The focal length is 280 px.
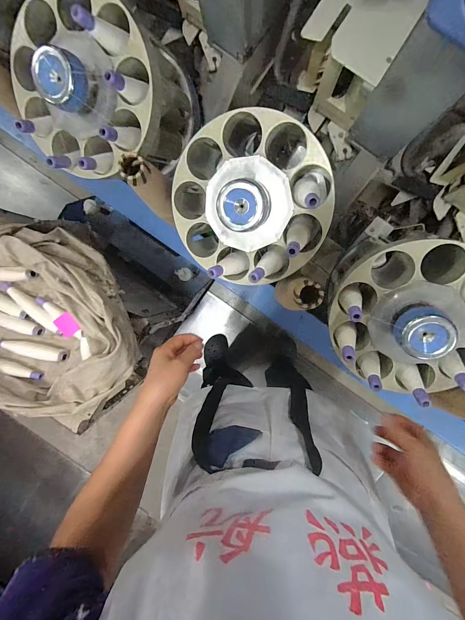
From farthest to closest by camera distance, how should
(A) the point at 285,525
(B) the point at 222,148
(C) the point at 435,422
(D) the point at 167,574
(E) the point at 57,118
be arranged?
1. (C) the point at 435,422
2. (E) the point at 57,118
3. (B) the point at 222,148
4. (A) the point at 285,525
5. (D) the point at 167,574

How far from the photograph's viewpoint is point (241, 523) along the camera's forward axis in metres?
0.220

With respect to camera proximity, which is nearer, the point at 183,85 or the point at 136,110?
the point at 136,110

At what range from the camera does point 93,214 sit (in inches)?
42.58

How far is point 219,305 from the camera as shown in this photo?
1278 mm

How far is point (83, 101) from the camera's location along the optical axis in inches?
16.39

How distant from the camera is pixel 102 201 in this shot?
110.3cm

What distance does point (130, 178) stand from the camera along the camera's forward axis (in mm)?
398

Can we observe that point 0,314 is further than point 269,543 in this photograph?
Yes

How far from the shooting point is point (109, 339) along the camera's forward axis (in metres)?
0.628

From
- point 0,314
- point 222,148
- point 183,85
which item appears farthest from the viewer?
point 0,314

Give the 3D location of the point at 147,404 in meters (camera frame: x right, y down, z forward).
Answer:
(-0.112, 0.125, 0.369)

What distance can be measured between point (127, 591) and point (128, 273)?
1198 mm

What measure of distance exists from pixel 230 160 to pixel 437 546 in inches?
22.36

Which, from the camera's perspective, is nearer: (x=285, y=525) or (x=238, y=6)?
(x=285, y=525)

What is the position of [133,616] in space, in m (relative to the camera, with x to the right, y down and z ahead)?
(-0.064, 0.199, 0.183)

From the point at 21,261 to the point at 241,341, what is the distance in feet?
2.813

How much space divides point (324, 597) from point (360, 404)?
1.110 m

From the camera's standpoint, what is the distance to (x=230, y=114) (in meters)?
0.397

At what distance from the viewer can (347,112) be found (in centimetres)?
51.1

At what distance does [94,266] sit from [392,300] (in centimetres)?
65.3

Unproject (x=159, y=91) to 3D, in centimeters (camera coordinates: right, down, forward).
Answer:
(-11.4, -34.3, 43.3)

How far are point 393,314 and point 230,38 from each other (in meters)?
0.546
